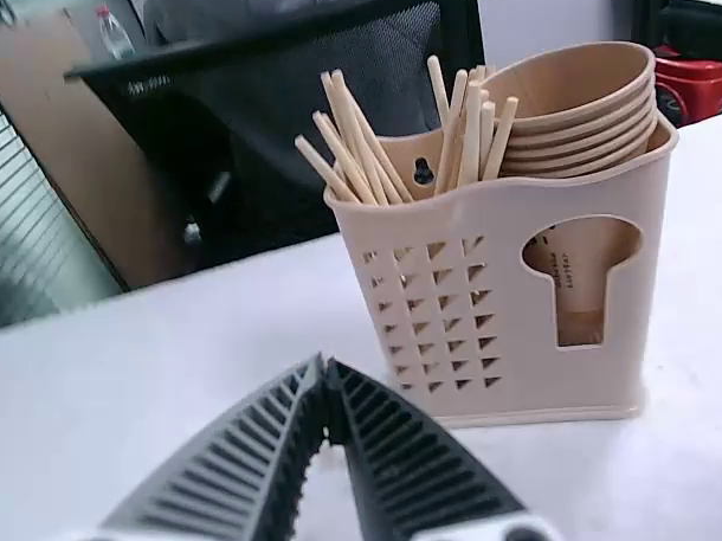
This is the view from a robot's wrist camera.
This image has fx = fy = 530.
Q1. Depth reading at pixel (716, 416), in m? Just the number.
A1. 0.261

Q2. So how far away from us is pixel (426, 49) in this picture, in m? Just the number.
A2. 0.684

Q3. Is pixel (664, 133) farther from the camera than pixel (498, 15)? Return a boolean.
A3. false

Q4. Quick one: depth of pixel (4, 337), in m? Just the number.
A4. 0.533

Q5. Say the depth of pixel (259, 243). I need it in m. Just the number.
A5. 0.847

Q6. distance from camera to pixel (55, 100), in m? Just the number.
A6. 1.064

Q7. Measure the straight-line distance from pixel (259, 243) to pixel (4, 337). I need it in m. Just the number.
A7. 0.386

